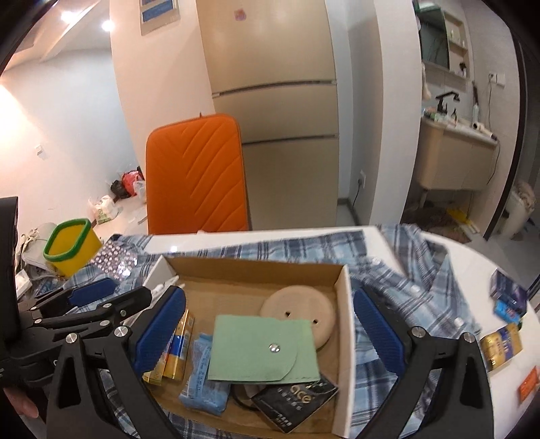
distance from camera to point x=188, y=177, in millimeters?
516mm
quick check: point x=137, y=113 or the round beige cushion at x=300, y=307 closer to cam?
the round beige cushion at x=300, y=307
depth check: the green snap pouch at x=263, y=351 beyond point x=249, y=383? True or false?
true
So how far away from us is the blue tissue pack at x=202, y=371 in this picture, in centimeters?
14.5cm
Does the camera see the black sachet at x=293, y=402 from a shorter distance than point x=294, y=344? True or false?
true
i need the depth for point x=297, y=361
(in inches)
6.0in
